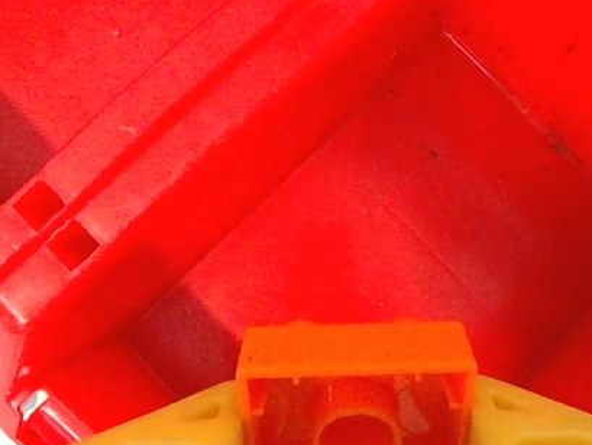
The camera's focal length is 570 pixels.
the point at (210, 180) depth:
11 cm
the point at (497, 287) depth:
17 cm
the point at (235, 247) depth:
18 cm
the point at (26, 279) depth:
10 cm
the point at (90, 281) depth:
11 cm
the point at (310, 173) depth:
18 cm
